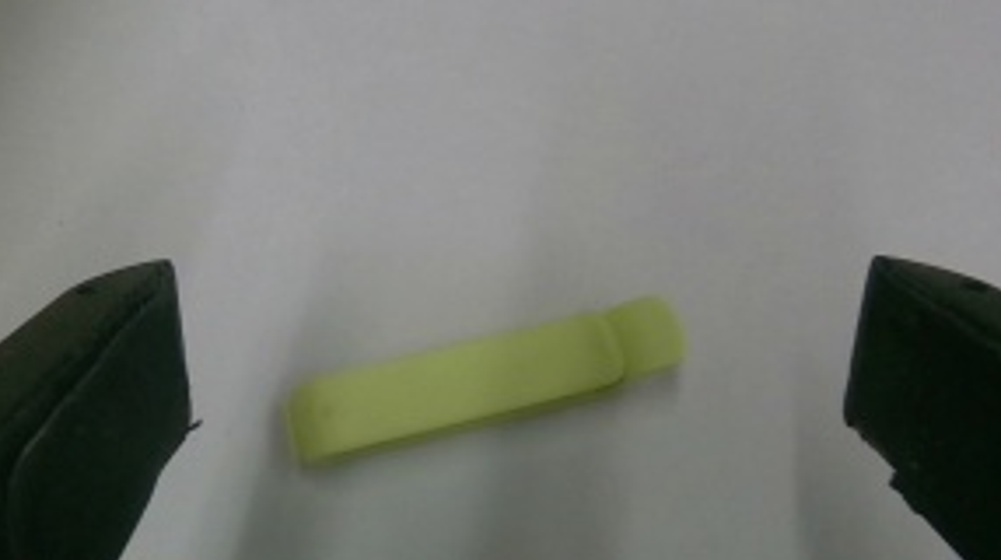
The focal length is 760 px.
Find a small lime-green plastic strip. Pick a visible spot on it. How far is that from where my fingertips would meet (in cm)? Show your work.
Where the fingertips would meet: at (506, 295), depth ~ 11.4 cm
Small lime-green plastic strip: at (488, 383), depth ~ 13.1 cm
Ahead = object depth - fingertip depth = 13.1 - 11.4 = 1.7 cm
Right of the fingertips ~ -0.2 cm
Down from the fingertips ~ 1.6 cm
Distance = sqrt(ahead**2 + right**2 + down**2) = sqrt(1.7**2 + (-0.2)**2 + 1.6**2) = 2.3 cm
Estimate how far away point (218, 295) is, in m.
0.15
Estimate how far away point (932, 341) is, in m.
0.08
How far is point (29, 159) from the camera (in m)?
0.16
